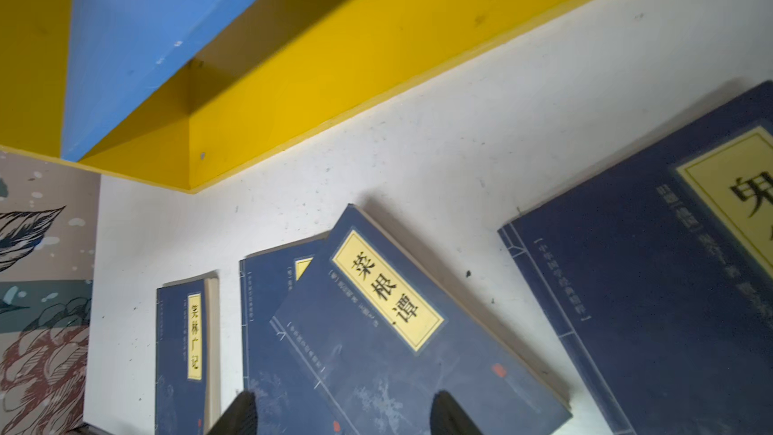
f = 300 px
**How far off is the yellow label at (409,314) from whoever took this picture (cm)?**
It's 21.6 centimetres away.

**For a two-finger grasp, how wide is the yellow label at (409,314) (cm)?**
That'd be about 2.9 centimetres.

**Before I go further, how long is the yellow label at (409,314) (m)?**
0.091 metres.

